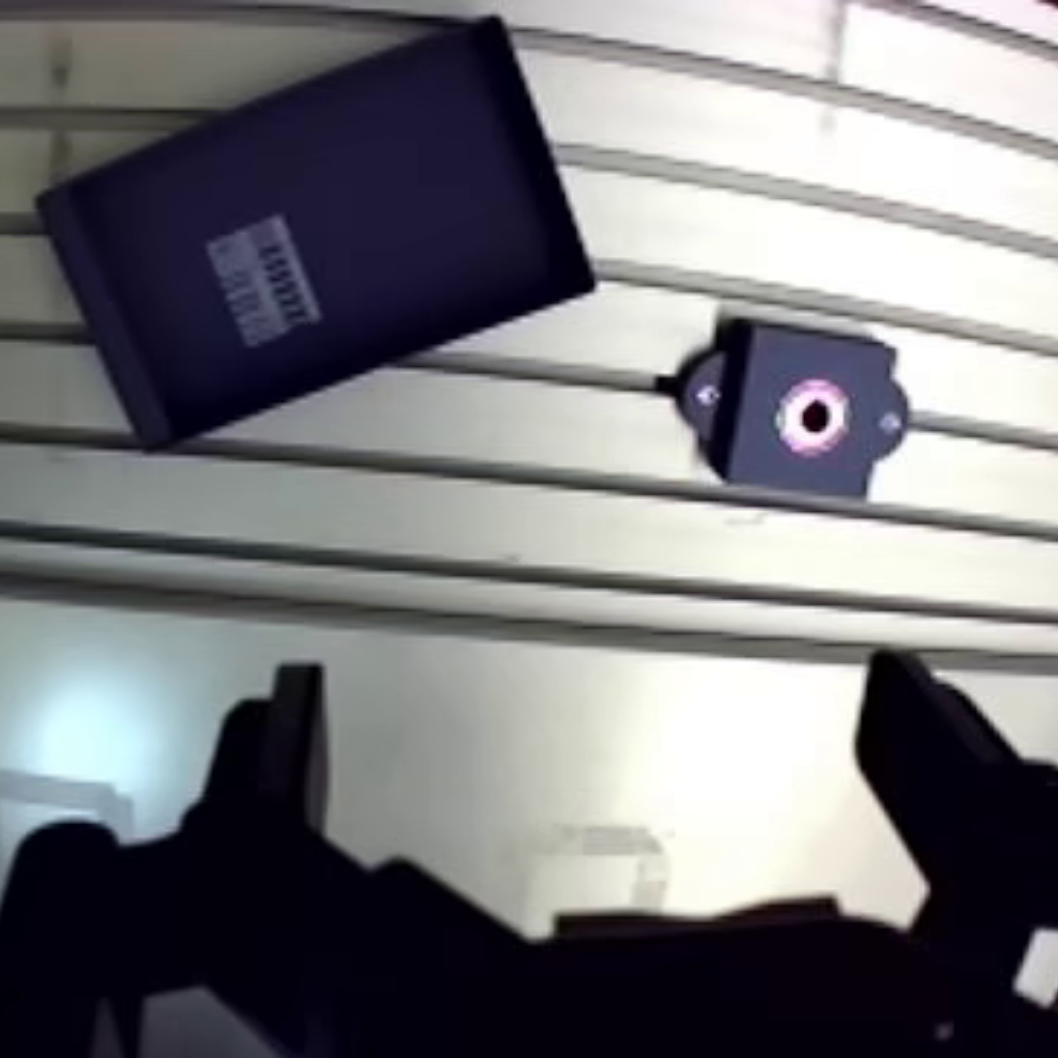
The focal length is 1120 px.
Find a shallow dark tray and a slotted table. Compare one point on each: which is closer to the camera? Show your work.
Shallow dark tray: pixel (311, 265), depth: about 47.4 cm
Slotted table: pixel (340, 592), depth: about 54.0 cm
Comparison: 47.4 < 54.0
Answer: shallow dark tray
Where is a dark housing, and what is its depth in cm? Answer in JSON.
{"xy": [749, 436], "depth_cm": 48.6}
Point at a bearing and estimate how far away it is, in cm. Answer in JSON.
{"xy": [810, 413], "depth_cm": 48.7}
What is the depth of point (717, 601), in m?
0.547
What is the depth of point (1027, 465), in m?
0.519
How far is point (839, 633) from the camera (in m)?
0.555
